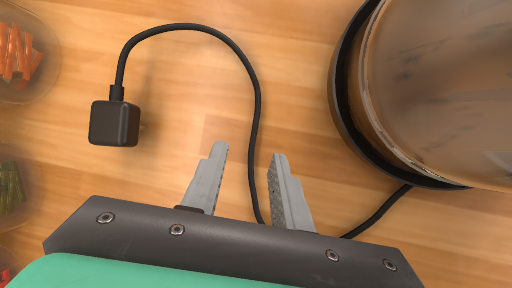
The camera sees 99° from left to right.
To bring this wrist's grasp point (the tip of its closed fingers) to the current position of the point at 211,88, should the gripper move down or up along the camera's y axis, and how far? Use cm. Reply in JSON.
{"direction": "up", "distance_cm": 6.6}

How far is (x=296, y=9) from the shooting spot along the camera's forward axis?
0.680 ft

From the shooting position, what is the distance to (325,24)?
20.5 cm

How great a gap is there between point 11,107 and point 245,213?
0.922 ft

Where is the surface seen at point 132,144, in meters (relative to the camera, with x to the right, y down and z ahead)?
(-0.110, 0.000, 0.196)

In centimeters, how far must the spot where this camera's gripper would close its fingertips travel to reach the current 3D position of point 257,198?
6.7

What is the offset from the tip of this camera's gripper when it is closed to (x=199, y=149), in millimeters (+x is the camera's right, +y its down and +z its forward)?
(-52, -5, 59)

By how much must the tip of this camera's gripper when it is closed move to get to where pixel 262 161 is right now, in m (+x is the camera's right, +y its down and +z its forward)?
(0.012, 0.006, 0.053)

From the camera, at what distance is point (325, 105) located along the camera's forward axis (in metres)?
0.209

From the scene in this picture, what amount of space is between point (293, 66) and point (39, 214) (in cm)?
31.8

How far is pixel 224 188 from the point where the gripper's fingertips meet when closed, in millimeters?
72

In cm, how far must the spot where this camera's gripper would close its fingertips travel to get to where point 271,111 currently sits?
6.9

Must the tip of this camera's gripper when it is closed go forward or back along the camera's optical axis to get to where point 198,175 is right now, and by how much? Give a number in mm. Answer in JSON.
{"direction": "back", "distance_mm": 50}

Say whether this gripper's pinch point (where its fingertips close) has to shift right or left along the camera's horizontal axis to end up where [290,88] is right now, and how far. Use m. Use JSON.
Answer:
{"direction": "right", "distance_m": 0.039}

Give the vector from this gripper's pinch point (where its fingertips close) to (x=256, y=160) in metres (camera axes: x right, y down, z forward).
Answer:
(0.006, 0.005, 0.054)

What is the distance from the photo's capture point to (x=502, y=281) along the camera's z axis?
0.202 meters

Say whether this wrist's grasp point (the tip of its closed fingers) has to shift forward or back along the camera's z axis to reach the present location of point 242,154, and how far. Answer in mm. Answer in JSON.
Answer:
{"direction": "forward", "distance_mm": 55}

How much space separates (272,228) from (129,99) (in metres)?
0.217

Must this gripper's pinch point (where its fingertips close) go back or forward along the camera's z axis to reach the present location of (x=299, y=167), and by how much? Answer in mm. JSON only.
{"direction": "forward", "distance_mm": 50}

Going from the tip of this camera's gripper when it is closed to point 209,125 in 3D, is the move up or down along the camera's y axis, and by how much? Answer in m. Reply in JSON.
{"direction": "up", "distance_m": 0.030}
